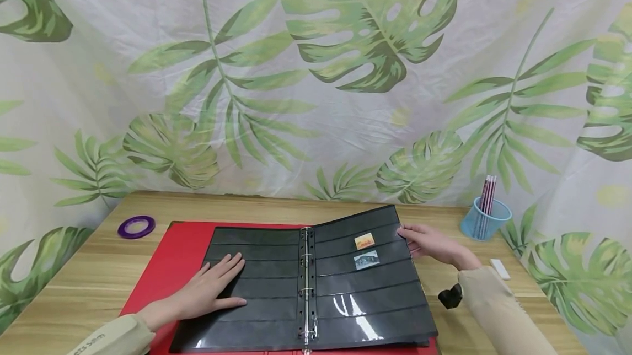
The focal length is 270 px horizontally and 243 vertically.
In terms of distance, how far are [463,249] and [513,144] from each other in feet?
1.263

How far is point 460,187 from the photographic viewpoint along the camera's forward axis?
746 mm

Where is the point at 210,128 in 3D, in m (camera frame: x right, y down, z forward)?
(-0.223, -0.117, 0.577)

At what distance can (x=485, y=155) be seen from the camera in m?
0.672

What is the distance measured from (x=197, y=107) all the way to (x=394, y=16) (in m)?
0.411

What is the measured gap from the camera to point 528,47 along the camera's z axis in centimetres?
51.4

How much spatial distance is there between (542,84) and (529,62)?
66 millimetres

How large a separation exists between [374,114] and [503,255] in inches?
19.87

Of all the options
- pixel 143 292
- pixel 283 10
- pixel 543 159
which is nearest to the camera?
pixel 283 10

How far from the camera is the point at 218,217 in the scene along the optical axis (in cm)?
67.9

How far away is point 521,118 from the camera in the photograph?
60.5 cm

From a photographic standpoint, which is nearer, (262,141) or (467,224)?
(262,141)

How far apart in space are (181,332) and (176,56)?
0.534m

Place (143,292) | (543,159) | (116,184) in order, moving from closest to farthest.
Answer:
(143,292) → (543,159) → (116,184)

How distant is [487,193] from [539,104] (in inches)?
10.23

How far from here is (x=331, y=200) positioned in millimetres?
773

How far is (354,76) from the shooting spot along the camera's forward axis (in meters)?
0.539

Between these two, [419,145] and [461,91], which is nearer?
[461,91]

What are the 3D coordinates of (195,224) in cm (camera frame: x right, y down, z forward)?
(-28.8, 12.4, 65.3)

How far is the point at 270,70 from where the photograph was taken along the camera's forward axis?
1.719ft

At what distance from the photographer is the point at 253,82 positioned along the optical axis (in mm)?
529

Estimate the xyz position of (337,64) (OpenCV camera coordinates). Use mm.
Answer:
(42, -247, 523)

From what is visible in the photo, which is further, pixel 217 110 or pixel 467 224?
pixel 467 224
